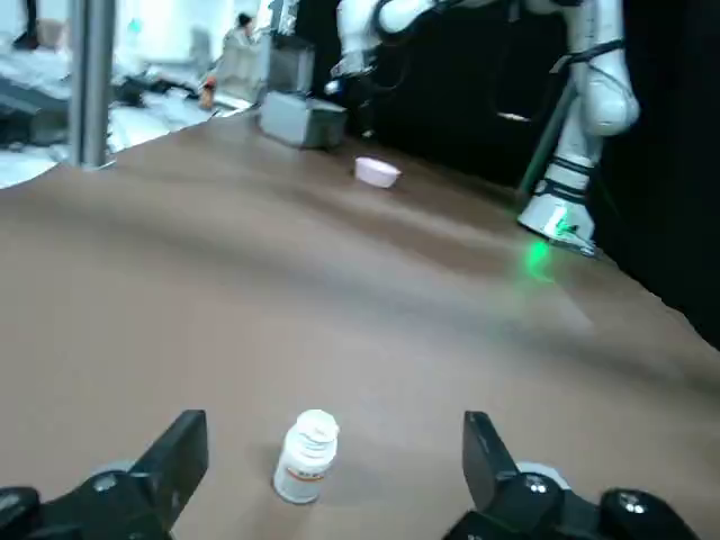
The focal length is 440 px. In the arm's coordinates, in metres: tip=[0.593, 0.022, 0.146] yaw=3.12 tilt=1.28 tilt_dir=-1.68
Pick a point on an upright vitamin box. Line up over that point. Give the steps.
Upright vitamin box: pixel (307, 456)
Where the gripper would land: below the image
Offset right in the image ≈ 0.002 m
Offset up in the image ≈ 0.075 m
Image right, in the arm's axes = (cos(yaw), sin(yaw)) = (cos(3.12), sin(3.12)) = (-1.000, 0.022)
Image up, in the arm's axes = (-sin(yaw), cos(yaw)) = (-0.022, -1.000)
Move = offset right × image right + offset up × image up = 0.002 × (-1.000, 0.022) + 0.075 × (-0.022, -1.000) = (-0.004, -0.075) m
Target = tip + move = (0.593, 0.022) + (-0.004, -0.075) = (0.589, -0.053) m
Distance to move = √((-0.004)² + (-0.075)²) = 0.075 m
Already lined up (within 0.02 m)? 0.075 ≥ 0.02, so no
